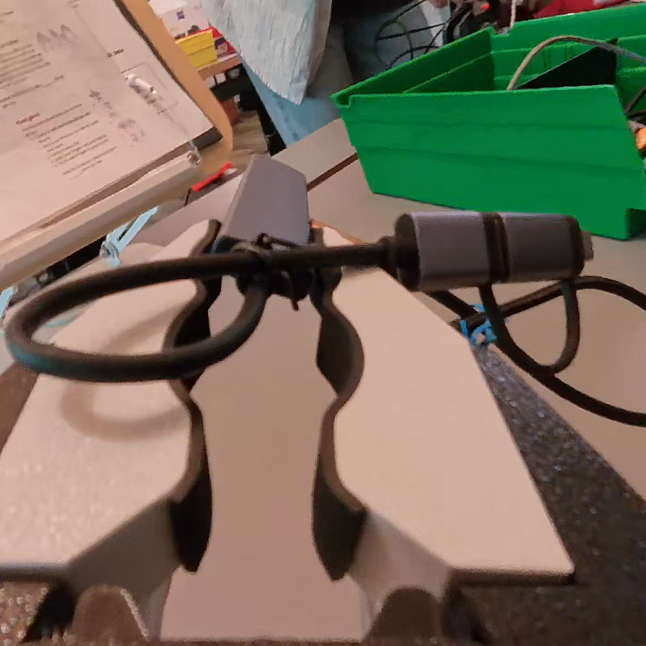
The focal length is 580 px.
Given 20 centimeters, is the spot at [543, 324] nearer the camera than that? No.
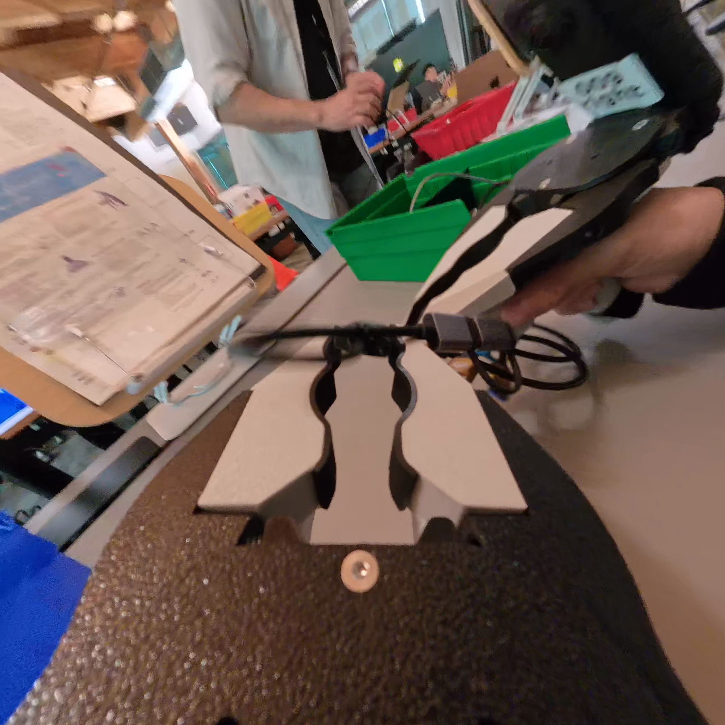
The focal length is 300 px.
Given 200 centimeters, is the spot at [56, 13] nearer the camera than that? No.
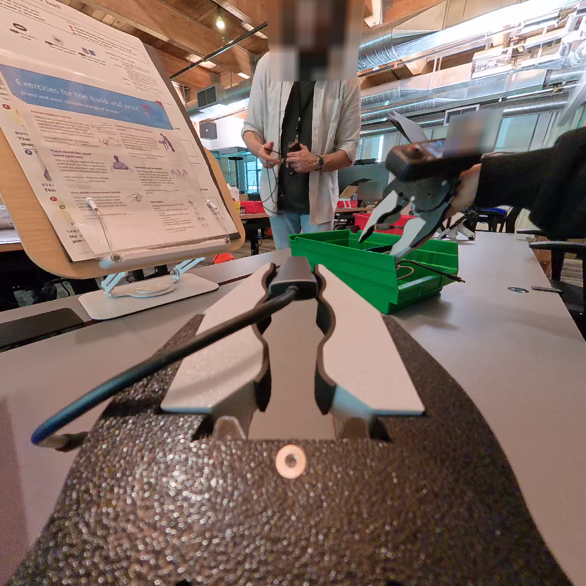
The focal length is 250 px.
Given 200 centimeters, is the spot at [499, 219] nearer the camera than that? No.
